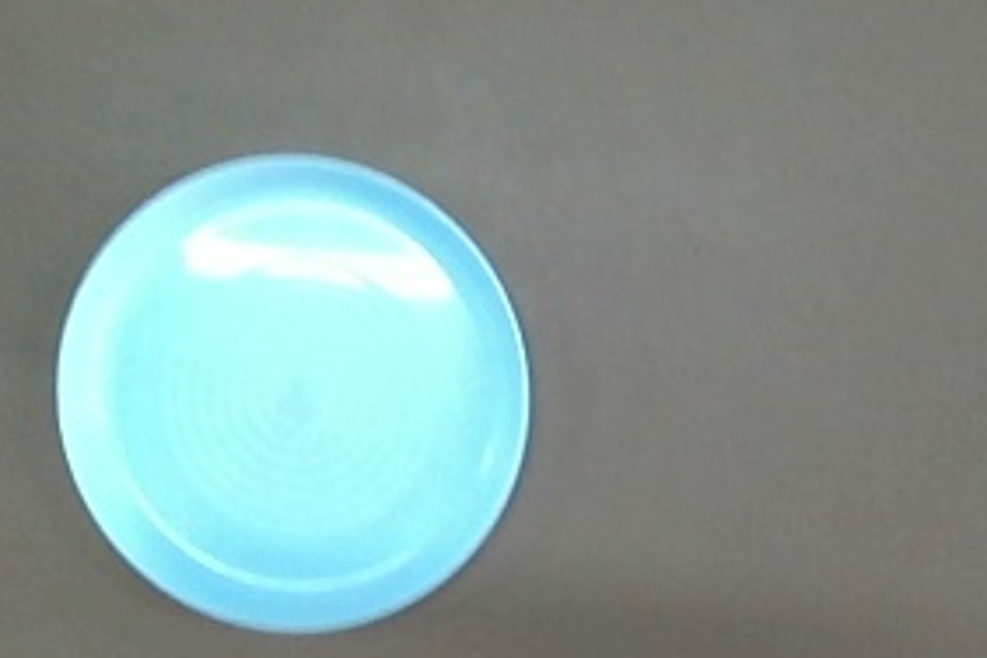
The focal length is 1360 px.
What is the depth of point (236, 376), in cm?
54.4
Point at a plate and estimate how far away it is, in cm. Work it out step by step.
Location: (292, 372)
Edges: (292, 155), (292, 631)
Span in the image = 631 - 155 = 476 px
Actual span ≈ 19.0 cm
Depth = focal length × actual span / span in the image = 1360 × 19.0 / 476 = 54.3 cm
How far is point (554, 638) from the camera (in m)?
0.565
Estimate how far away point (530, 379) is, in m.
0.552
